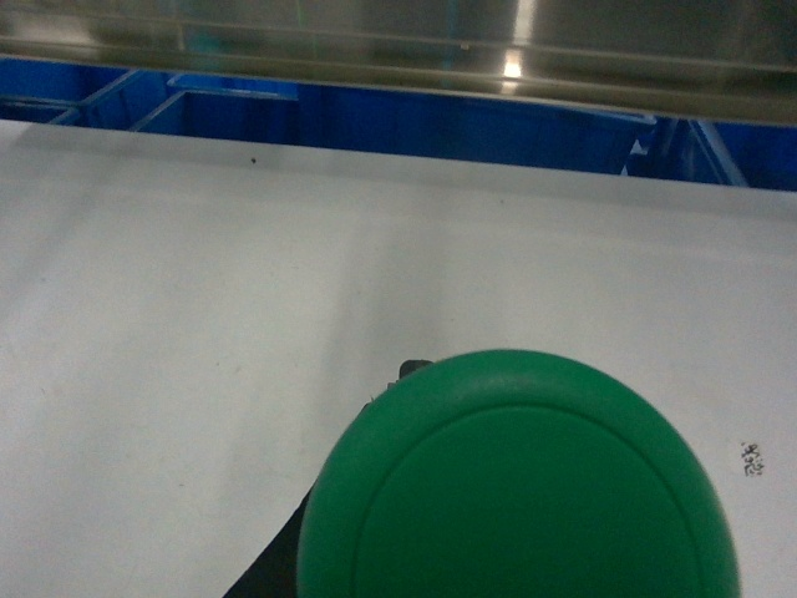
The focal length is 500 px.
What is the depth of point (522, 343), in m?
0.314
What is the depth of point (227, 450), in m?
0.267
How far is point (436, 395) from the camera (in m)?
0.069
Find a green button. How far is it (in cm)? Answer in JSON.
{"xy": [517, 487], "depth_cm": 6.4}
